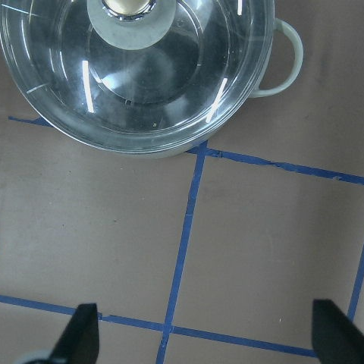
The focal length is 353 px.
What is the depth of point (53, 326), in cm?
46.6
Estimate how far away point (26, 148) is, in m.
0.450
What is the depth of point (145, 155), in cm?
32.3
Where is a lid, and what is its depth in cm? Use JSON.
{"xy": [130, 75], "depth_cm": 40.9}
